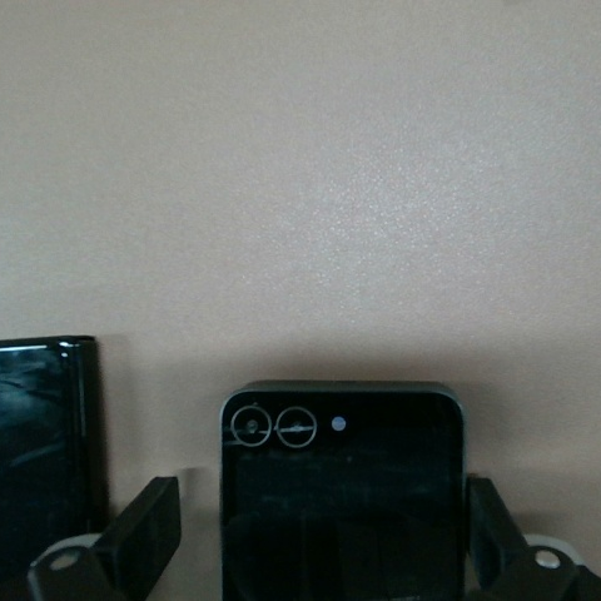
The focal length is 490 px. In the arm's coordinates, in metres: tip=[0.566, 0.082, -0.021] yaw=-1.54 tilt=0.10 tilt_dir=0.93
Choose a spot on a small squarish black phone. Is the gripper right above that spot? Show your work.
Small squarish black phone: at (343, 483)
Going straight down, the gripper lands at: (322, 489)
Gap right in the image ≈ 0.010 m
Gap up in the image ≈ 0.015 m
Image right, in the arm's axes = (cos(yaw), sin(yaw)) = (cos(-1.54), sin(-1.54)) = (0.031, -1.000)
Image up, in the arm's axes = (-sin(yaw), cos(yaw)) = (1.000, 0.031)
Move = gap right × image right + gap up × image up = 0.010 × (0.031, -1.000) + 0.015 × (1.000, 0.031) = (0.015, -0.010) m
Goal = tip + move = (0.566, 0.082) + (0.015, -0.010) = (0.581, 0.072) m
Distance to move = √(0.015² + (-0.010)²) = 0.018 m
Lined up (within 0.02 m)? 0.018 < 0.02, so yes
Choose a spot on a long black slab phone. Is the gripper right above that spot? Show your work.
Long black slab phone: at (18, 458)
Going straight down, the gripper lands at: (322, 489)
Gap right in the image ≈ -0.092 m
Gap up in the image ≈ 0.018 m
Image right, in the arm's axes = (cos(yaw), sin(yaw)) = (cos(-1.54), sin(-1.54)) = (0.031, -1.000)
Image up, in the arm's axes = (-sin(yaw), cos(yaw)) = (1.000, 0.031)
Move = gap right × image right + gap up × image up = -0.092 × (0.031, -1.000) + 0.018 × (1.000, 0.031) = (0.015, 0.093) m
Goal = tip + move = (0.566, 0.082) + (0.015, 0.093) = (0.581, 0.175) m
Distance to move = √(0.015² + 0.093²) = 0.094 m
Lined up (within 0.02 m)? 0.094 ≥ 0.02, so no
